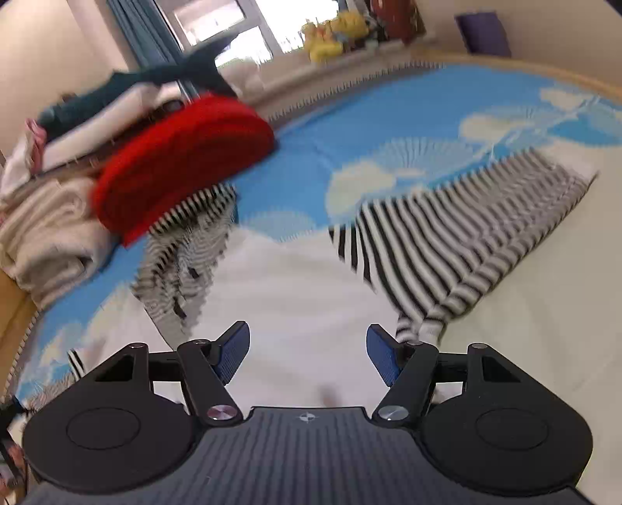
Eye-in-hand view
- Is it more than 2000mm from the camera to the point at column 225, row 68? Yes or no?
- No.
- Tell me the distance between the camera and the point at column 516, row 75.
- 589mm.
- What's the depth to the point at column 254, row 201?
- 611mm.
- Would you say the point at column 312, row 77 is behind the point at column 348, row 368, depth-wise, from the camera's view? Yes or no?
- Yes.
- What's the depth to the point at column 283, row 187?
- 601mm.
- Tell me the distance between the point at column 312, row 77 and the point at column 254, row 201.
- 841mm.
